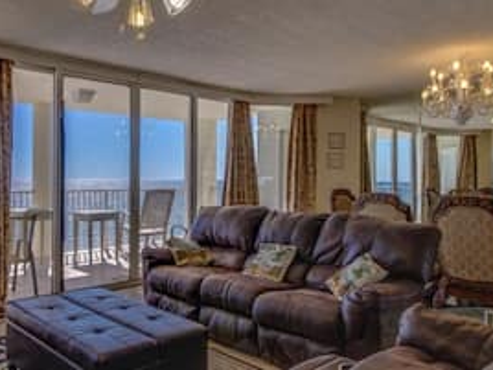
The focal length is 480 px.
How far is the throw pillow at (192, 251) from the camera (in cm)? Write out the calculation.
Opposite edges: (170, 252), (210, 252)
True size ≈ 35.4 cm
Apparent size = 210 - 170 = 40 px
Depth = focal length × true size / apparent size = 480 × 35.4 / 40 = 424.8 cm
